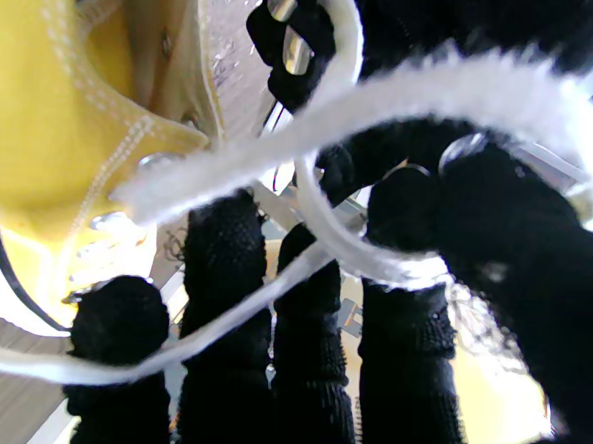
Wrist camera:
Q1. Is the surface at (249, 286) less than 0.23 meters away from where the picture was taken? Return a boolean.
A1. true

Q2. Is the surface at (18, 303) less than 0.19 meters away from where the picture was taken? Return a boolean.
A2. true

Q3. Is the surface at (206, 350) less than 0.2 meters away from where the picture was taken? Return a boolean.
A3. true

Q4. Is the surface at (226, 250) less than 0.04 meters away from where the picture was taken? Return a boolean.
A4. false

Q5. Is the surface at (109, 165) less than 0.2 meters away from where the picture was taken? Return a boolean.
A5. true

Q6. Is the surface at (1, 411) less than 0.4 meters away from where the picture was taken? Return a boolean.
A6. true

